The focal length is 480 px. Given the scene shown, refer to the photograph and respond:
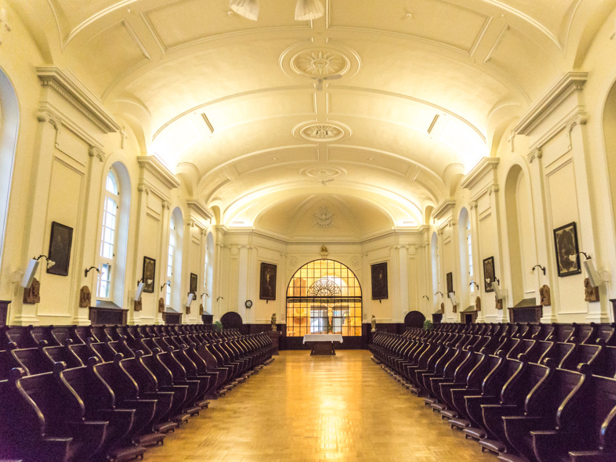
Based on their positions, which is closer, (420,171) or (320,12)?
(320,12)

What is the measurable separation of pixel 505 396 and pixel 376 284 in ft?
66.8

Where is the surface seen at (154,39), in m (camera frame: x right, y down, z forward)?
(-3.18, -3.98, 9.93)

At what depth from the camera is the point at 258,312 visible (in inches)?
914

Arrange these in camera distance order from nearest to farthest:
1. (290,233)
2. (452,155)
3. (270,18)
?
(270,18)
(452,155)
(290,233)

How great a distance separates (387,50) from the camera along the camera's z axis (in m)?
10.9

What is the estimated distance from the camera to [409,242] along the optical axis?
23.2 meters

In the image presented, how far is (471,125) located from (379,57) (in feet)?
12.2

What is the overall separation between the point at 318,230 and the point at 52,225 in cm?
1789

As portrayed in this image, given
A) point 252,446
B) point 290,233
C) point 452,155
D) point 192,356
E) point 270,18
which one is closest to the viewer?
point 252,446

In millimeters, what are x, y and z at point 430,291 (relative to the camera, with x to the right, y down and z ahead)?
(5720, 2837, 22275)

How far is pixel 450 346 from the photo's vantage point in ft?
22.5

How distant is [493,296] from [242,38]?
365 inches

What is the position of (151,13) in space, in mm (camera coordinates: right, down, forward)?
(-3061, -4239, 9326)

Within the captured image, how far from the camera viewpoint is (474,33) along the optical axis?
32.2 ft

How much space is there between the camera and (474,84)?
11.6 metres

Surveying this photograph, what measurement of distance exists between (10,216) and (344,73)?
806cm

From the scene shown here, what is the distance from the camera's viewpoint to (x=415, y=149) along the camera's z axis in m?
16.3

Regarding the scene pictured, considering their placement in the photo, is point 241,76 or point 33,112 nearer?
point 33,112

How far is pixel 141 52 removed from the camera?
10.3 meters

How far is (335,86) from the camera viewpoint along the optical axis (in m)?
12.8

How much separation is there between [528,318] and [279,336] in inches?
540

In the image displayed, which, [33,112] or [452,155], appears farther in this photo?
[452,155]
